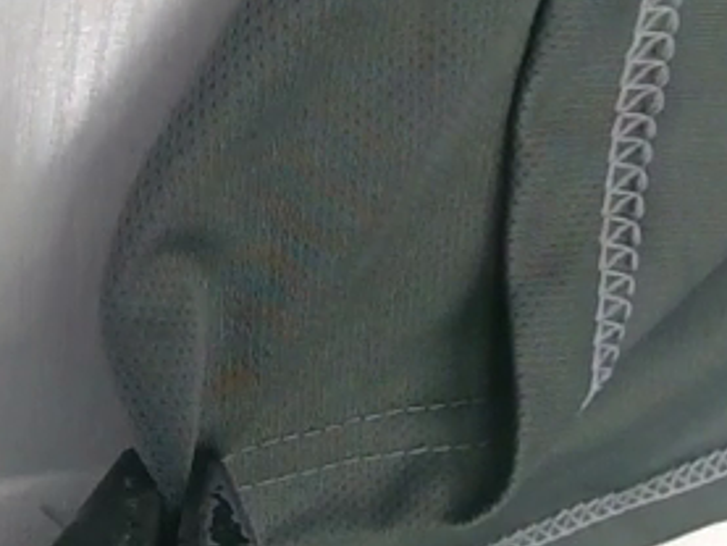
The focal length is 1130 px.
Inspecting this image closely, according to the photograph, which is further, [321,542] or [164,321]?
[321,542]

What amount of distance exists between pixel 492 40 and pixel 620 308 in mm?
48

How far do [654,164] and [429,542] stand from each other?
66 mm

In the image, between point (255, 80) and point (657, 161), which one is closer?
point (255, 80)

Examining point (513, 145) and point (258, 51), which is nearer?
point (258, 51)

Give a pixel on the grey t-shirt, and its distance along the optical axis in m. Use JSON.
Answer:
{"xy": [683, 98], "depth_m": 0.152}

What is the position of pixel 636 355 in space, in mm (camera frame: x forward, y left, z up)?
(175, -40, -12)

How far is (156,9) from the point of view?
12.1 centimetres

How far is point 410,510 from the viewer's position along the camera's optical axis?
6.68 inches

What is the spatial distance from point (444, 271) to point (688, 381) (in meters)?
0.054

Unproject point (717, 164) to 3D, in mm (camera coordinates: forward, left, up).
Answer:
(160, -48, 15)

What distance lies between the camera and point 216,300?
0.137m

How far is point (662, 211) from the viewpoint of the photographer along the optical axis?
0.160m

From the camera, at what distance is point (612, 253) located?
0.523 ft

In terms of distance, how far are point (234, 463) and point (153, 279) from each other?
33 mm

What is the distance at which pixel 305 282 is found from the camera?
14.1 centimetres

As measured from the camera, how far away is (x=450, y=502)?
172mm

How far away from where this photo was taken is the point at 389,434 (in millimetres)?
164
